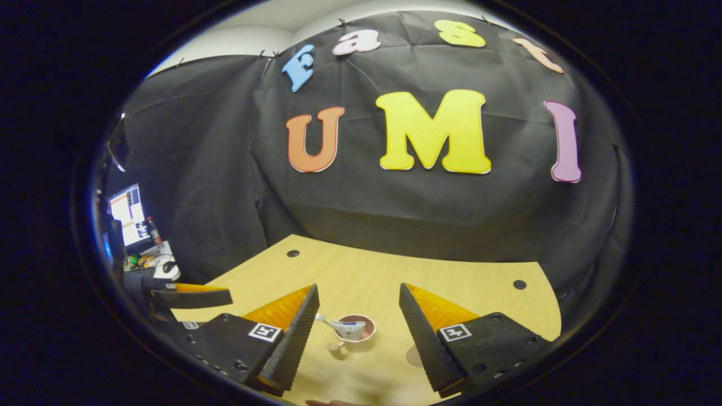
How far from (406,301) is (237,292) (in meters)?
0.561

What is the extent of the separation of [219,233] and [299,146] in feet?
1.948

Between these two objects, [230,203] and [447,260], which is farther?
[230,203]

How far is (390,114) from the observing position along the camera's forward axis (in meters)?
0.518

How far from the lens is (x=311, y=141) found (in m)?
0.667

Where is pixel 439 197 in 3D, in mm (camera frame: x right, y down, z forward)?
(235, -37, 522)

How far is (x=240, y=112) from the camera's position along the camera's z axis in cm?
58.8

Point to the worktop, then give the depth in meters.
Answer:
[462, 287], 0.426 meters

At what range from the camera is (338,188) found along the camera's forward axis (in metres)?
0.664

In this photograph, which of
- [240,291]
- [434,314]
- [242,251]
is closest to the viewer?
[434,314]

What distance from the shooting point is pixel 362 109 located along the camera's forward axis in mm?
557

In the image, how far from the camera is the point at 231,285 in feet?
1.430

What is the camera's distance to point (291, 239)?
775 mm

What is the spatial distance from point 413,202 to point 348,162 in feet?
0.907

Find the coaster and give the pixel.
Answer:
[415, 356]

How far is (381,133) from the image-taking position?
1.826ft

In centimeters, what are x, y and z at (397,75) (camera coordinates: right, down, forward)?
(12.0, -52.5, 45.7)

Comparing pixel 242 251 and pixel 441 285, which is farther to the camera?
pixel 242 251

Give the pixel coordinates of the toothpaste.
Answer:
[345,327]

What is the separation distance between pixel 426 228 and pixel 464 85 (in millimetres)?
558
